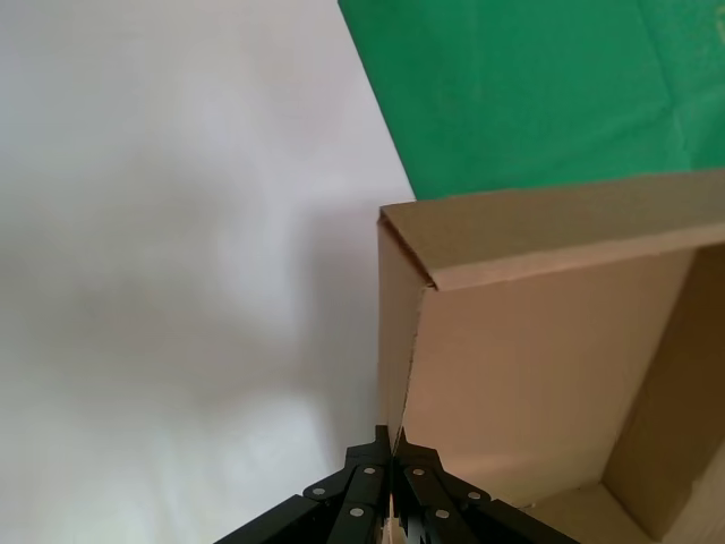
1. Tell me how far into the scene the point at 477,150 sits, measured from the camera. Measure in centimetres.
That's 31.2 centimetres.
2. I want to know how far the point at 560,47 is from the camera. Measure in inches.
About 13.6 inches.
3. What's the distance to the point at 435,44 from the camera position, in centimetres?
I'd say 30.1 centimetres.
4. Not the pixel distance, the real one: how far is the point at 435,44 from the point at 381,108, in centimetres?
Best guess: 6.5 centimetres.
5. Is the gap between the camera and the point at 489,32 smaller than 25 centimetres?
No
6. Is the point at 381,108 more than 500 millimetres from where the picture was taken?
No
